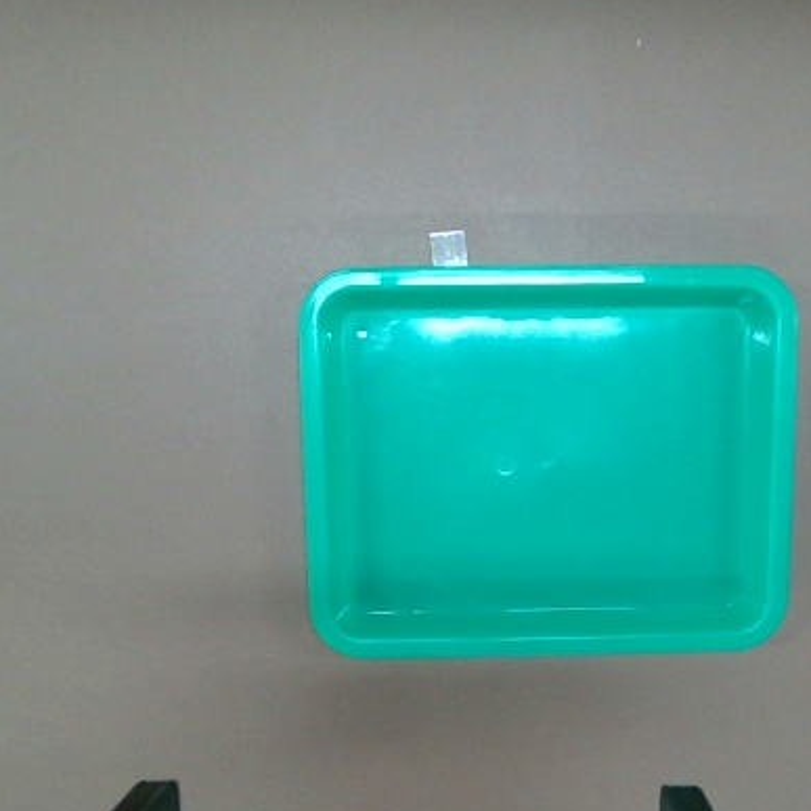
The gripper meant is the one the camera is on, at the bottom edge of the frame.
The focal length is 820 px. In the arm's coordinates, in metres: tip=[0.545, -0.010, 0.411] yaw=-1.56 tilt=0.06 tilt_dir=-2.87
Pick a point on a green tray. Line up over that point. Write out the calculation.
Green tray: pixel (548, 449)
Where the gripper would land: (451, 499)
Error right in the image ≈ 0.068 m
Error up in the image ≈ 0.034 m
Image right, in the arm's axes = (cos(yaw), sin(yaw)) = (cos(-1.56), sin(-1.56)) = (0.011, -1.000)
Image up, in the arm's axes = (-sin(yaw), cos(yaw)) = (1.000, 0.011)
Move = error right × image right + error up × image up = 0.068 × (0.011, -1.000) + 0.034 × (1.000, 0.011) = (0.035, -0.068) m
New position = tip + move = (0.545, -0.010) + (0.035, -0.068) = (0.580, -0.078) m
Distance to move = √(0.035² + (-0.068)²) = 0.076 m
Already lined up (within 0.02 m)? 0.076 ≥ 0.02, so no
